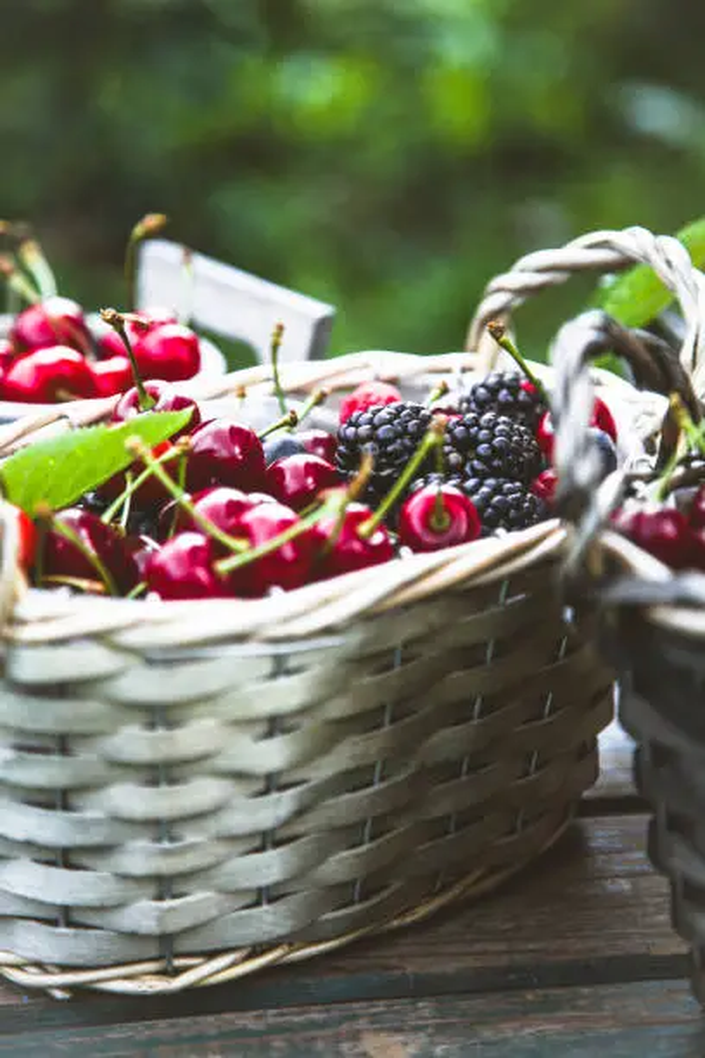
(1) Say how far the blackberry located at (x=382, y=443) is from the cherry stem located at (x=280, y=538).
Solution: ~10.3 centimeters.
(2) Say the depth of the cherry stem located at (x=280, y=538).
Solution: ~56.0 centimeters.
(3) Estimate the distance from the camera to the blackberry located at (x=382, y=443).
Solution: ~65.4 centimeters.
